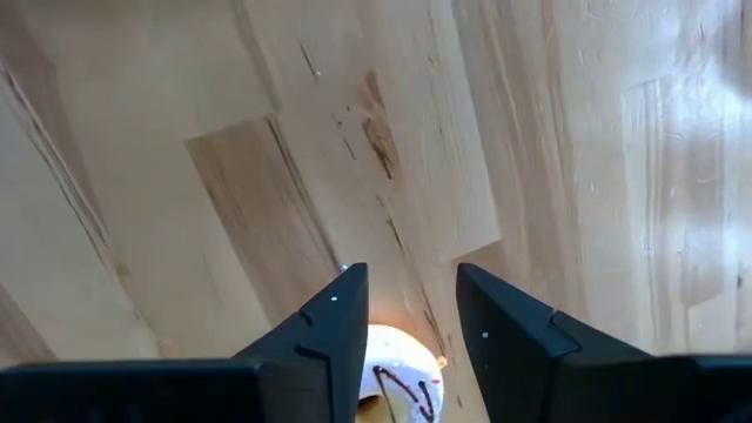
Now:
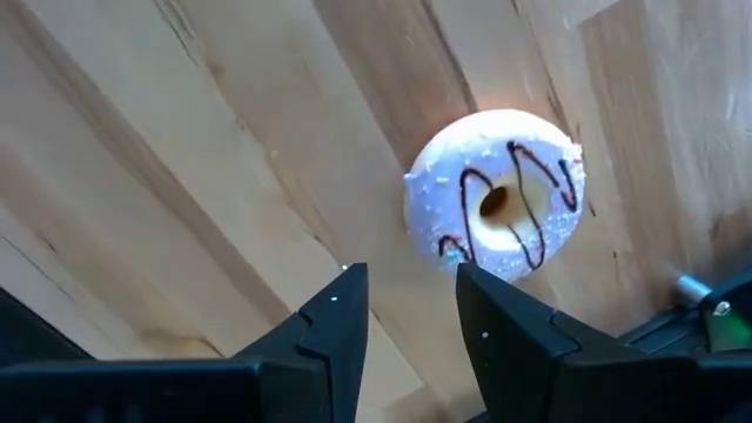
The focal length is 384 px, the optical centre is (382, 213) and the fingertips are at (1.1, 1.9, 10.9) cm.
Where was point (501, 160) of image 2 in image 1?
[369, 376]
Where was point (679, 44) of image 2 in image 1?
[531, 279]
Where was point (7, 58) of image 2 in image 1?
out of view
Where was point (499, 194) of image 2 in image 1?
[368, 400]
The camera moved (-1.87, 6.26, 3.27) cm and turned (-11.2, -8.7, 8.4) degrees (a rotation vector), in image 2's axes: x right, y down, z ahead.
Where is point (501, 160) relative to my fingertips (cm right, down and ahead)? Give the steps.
Same point in image 1: (369, 376)
Lens distortion: small
Corrected for the turn = (369, 376) rotated by (11.2, 8.7, -8.4) degrees = (444, 291)
Parallax in y = 291 - 160 = 131 px
Pixels from centre = 291 - 213 = 78 px
Depth = (focal length * move down - pixels from centre * move ahead) / parallax = (384 * 6.26 - 78 * 3.27) / 131 = (2403.84 - 255.06) / 131 = 2148.78 / 131 = 16.4 cm
Right of the camera = (x - centre x) * depth / focal length = (501 - 382) * 16.4 / 384 = 5.1 cm
Down from the camera = (y - centre y) * depth / focal length = (160 - 213) * 16.4 / 384 = -2.3 cm
From the fingertips = (right, down, depth) - fingertips = (5.1, -2.3, 16.4) - (1.1, 1.9, 10.9) = (4.0, -4.2, 5.5) cm
Would closing now pinch that exact spot? no
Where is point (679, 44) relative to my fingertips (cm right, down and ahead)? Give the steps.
Same point in image 1: (531, 279)
Lens distortion: small
Corrected for the turn = (531, 279) rotated by (11.2, 8.7, -8.4) degrees = (604, 177)
Parallax in y = 177 - 44 = 133 px
Pixels from centre = 177 - 213 = -36 px
Depth = (focal length * move down - pixels from centre * move ahead) / parallax = (384 * 6.26 - (-36) * 3.27) / 133 = (2403.84 - (-117.72)) / 133 = 2521.56 / 133 = 19.0 cm
Right of the camera: about 14.9 cm
Down from the camera: about -8.5 cm
From the fingertips = (right, down, depth) - fingertips = (14.9, -8.5, 19.0) - (1.1, 1.9, 10.9) = (13.8, -10.4, 8.1) cm
Would closing now pinch that exact spot? no
